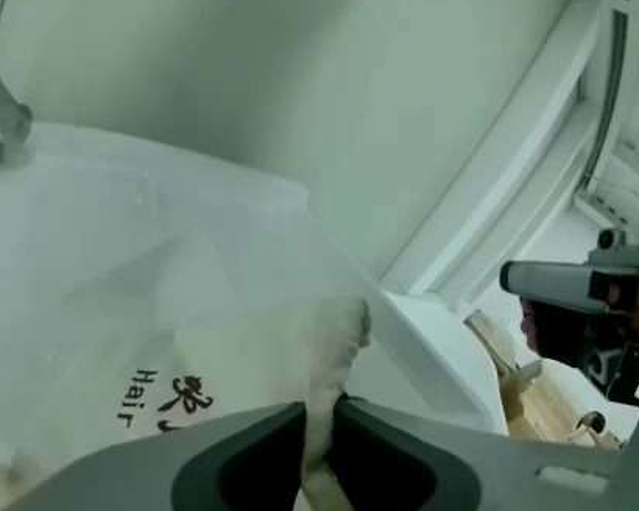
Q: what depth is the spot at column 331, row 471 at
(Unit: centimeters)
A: approx. 8.3 centimeters
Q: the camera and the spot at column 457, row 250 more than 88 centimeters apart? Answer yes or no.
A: yes
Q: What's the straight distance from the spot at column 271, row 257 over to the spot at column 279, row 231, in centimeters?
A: approx. 7.1 centimeters
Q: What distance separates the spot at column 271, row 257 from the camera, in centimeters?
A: approx. 35.0 centimeters
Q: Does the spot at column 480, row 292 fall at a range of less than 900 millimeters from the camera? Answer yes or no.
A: no
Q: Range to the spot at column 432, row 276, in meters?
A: approx. 1.183 meters
